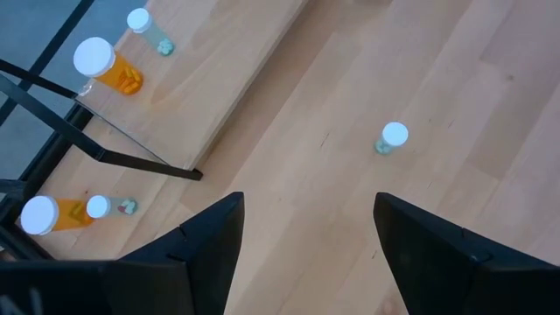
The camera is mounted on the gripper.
**Which of the white cap @ (39, 213) or the orange bottle @ (100, 62) sits with a smaller gap to the image's lower border?**
the white cap

**Turn the image upside down: which of the orange bottle @ (100, 62) or the white cap @ (39, 213) would now appear higher?**
the white cap

